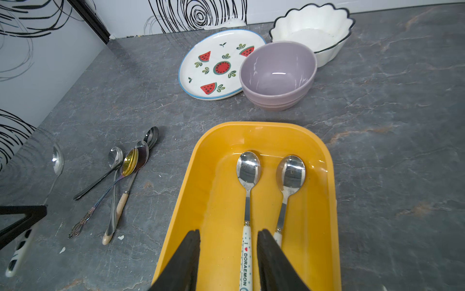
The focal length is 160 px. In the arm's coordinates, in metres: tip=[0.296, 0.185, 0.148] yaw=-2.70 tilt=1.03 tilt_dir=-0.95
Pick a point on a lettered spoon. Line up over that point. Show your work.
Lettered spoon: at (248, 169)
Spot straight below the gripper: (258, 244)
Offset right in the image ≈ -0.005 m
Offset up in the image ≈ 0.088 m
Image right, in the arm's axes = (cos(yaw), sin(yaw)) = (cos(-2.70), sin(-2.70)) = (-0.904, -0.427)
Image up, in the arm's axes = (-sin(yaw), cos(yaw)) = (0.427, -0.904)
Move = offset right · image right + offset up · image up = -0.005 · (-0.904, -0.427) + 0.088 · (0.427, -0.904) = (0.042, -0.077) m
Goal = tip + move = (0.296, 0.185) + (0.042, -0.077) = (0.338, 0.108) m
Length of the move = √(0.042² + (-0.077)²) = 0.088 m
Lined up already (within 0.02 m)? 0.088 ≥ 0.02, so no
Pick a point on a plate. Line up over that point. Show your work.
Plate: at (213, 65)
Spot straight below the gripper: (258, 244)
Offset right in the image ≈ -0.073 m
Offset up in the image ≈ 0.340 m
Image right, in the arm's axes = (cos(yaw), sin(yaw)) = (cos(-2.70), sin(-2.70)) = (-0.904, -0.427)
Image up, in the arm's axes = (-sin(yaw), cos(yaw)) = (0.427, -0.904)
Move = offset right · image right + offset up · image up = -0.073 · (-0.904, -0.427) + 0.340 · (0.427, -0.904) = (0.211, -0.276) m
Goal = tip + move = (0.296, 0.185) + (0.211, -0.276) = (0.507, -0.091) m
Length of the move = √(0.211² + (-0.276)²) = 0.347 m
Lined up already (within 0.02 m)? 0.347 ≥ 0.02, so no
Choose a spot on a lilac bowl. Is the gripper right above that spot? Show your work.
Lilac bowl: at (276, 72)
Spot straight below the gripper: (258, 244)
Offset right in the image ≈ 0.059 m
Offset up in the image ≈ 0.248 m
Image right, in the arm's axes = (cos(yaw), sin(yaw)) = (cos(-2.70), sin(-2.70)) = (-0.904, -0.427)
Image up, in the arm's axes = (-sin(yaw), cos(yaw)) = (0.427, -0.904)
Move = offset right · image right + offset up · image up = 0.059 · (-0.904, -0.427) + 0.248 · (0.427, -0.904) = (0.053, -0.249) m
Goal = tip + move = (0.296, 0.185) + (0.053, -0.249) = (0.349, -0.064) m
Length of the move = √(0.053² + (-0.249)²) = 0.255 m
Lined up (within 0.02 m)? 0.255 ≥ 0.02, so no
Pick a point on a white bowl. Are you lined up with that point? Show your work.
White bowl: at (312, 30)
Spot straight below the gripper: (258, 244)
Offset right in the image ≈ 0.146 m
Offset up in the image ≈ 0.363 m
Image right, in the arm's axes = (cos(yaw), sin(yaw)) = (cos(-2.70), sin(-2.70)) = (-0.904, -0.427)
Image up, in the arm's axes = (-sin(yaw), cos(yaw)) = (0.427, -0.904)
Move = offset right · image right + offset up · image up = 0.146 · (-0.904, -0.427) + 0.363 · (0.427, -0.904) = (0.023, -0.390) m
Goal = tip + move = (0.296, 0.185) + (0.023, -0.390) = (0.319, -0.205) m
Length of the move = √(0.023² + (-0.390)²) = 0.391 m
Lined up (within 0.02 m)? 0.391 ≥ 0.02, so no
